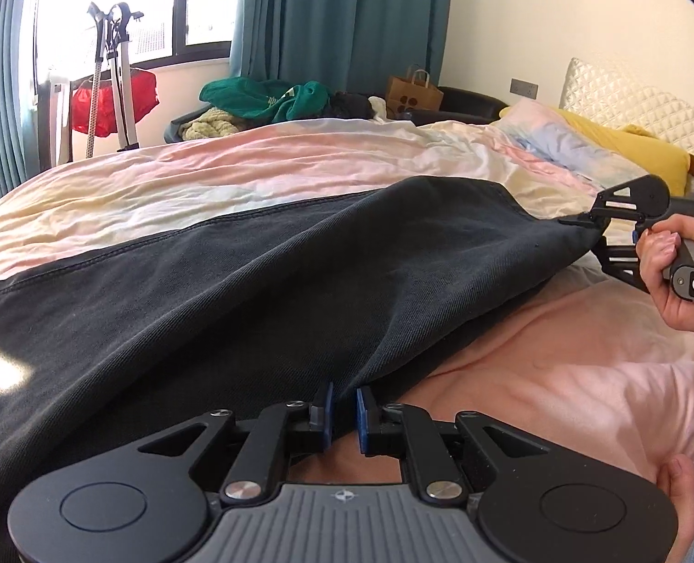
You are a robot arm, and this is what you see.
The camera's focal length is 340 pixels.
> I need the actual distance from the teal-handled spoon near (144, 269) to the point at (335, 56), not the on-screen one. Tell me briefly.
I can't see the teal-handled spoon here.
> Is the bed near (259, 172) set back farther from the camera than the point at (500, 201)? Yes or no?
Yes
